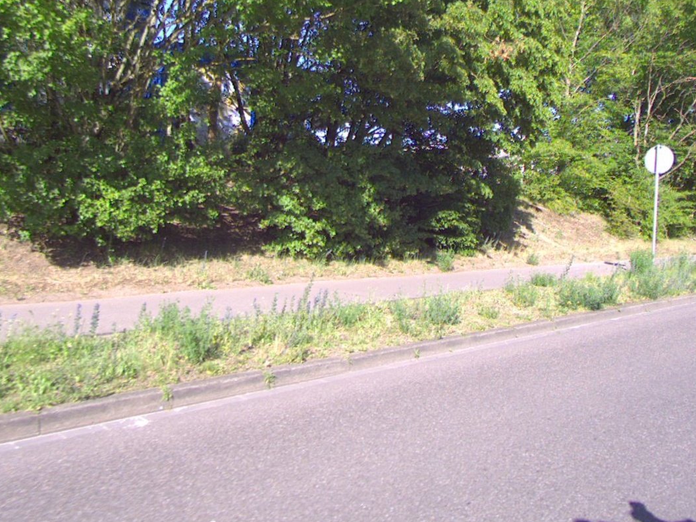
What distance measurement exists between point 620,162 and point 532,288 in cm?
1776

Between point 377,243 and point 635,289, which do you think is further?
point 377,243

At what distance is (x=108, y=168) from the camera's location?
377 inches

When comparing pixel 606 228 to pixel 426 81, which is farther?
pixel 606 228

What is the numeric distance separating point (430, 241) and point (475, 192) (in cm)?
324

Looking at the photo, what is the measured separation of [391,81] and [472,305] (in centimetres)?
353

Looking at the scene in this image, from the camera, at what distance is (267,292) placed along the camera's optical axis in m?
9.89

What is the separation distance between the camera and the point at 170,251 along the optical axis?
11.5 meters

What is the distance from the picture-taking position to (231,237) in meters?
13.2

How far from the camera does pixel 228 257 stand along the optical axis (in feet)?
39.9

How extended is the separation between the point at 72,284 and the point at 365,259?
620 cm

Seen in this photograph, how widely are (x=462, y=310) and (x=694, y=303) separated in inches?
223

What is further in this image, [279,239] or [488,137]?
[488,137]

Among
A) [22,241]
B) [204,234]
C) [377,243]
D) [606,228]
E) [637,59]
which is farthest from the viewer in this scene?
[637,59]

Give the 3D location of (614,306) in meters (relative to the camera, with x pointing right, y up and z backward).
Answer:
(4.14, -0.66, -10.70)

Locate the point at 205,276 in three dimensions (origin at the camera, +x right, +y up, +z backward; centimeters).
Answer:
(-234, -25, -1053)

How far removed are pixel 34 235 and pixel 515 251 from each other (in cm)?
1212

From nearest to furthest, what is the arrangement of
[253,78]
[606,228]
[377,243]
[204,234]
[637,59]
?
1. [253,78]
2. [204,234]
3. [377,243]
4. [606,228]
5. [637,59]

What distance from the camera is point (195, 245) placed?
483 inches

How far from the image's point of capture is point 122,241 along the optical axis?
36.8ft

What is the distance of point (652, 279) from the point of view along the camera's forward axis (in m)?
12.1

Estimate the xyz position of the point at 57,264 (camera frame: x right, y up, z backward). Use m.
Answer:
(-4.52, -0.06, -9.85)

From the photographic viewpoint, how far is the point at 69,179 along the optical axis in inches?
418
